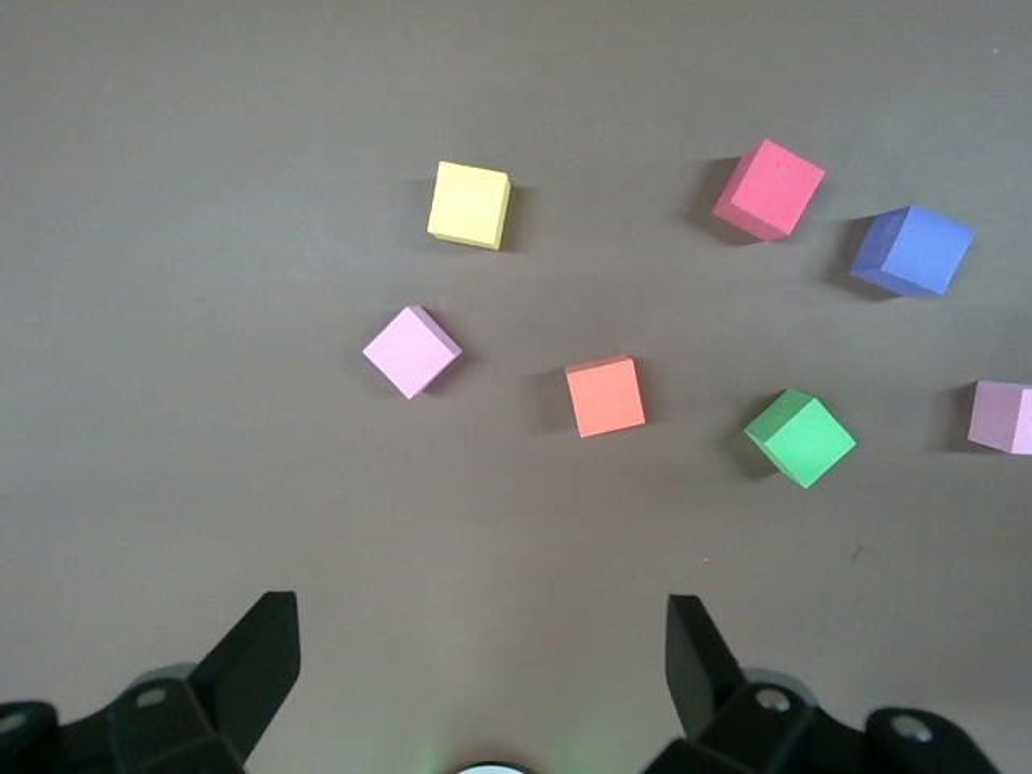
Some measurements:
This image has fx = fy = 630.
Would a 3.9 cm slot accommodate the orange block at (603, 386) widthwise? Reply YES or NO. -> NO
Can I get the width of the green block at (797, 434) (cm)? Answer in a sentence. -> In reality, the green block at (797, 434) is 7.7 cm wide.
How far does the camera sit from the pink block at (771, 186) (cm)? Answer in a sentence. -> From the lens, the pink block at (771, 186) is about 53.6 cm away.
